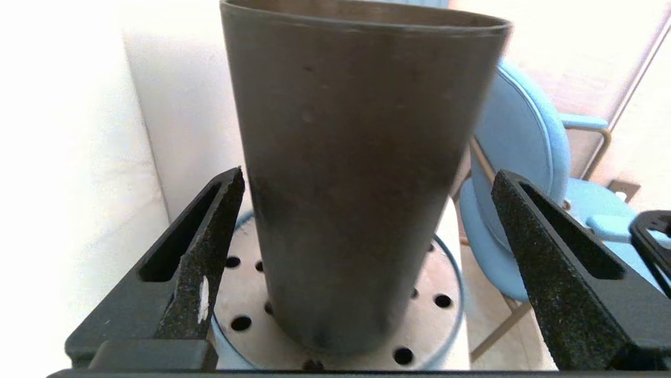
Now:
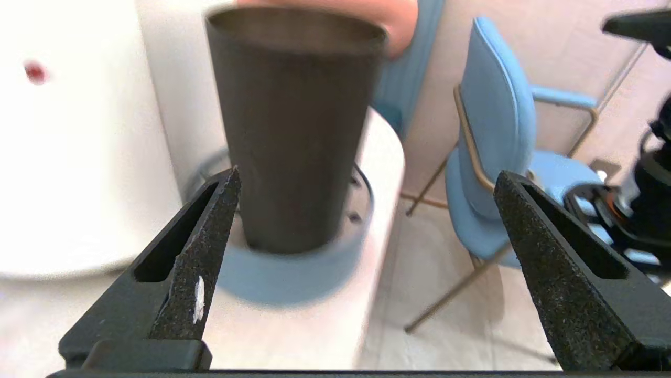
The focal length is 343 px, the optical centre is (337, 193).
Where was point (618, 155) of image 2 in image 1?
[636, 173]
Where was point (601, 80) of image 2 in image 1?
[607, 99]
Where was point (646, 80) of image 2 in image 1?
[651, 96]
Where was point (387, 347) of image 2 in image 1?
out of view
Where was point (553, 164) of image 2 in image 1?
[571, 188]
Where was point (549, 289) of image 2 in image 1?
on the gripper
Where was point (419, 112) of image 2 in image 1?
hidden
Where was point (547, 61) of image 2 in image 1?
[550, 85]
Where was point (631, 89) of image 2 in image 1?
[640, 106]
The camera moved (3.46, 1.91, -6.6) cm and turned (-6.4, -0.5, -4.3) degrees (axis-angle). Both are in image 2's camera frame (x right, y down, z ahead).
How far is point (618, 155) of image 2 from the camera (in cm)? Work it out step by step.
Match in image 1: (636, 173)
Lens distortion: small
Without the rotation = (636, 173) rotated by (6.4, 0.5, 4.3) degrees = (646, 157)
Disparity in x = 646 - 618 = 28 px
Pixels from centre = 646 - 337 = 309 px
Depth = (focal length * move right - pixels from centre * move ahead) / disparity = (343 * 3.46 - 309 * (-6.6)) / 28 = (1186.78 - (-2039.4)) / 28 = 3226.18 / 28 = 115.2 cm
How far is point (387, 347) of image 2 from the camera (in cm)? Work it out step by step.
Match in image 1: out of view, so can't triangulate
Depth ~ 96.6 cm
